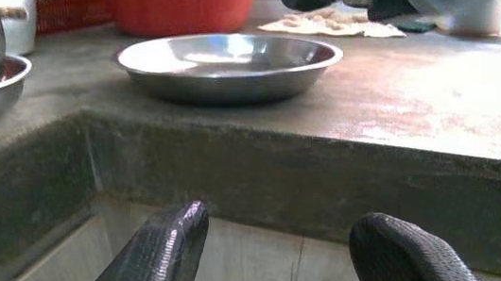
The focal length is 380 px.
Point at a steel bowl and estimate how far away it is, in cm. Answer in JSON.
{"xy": [226, 78], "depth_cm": 24.9}
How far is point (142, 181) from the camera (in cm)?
29.1
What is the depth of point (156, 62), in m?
0.351
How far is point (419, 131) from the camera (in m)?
0.240
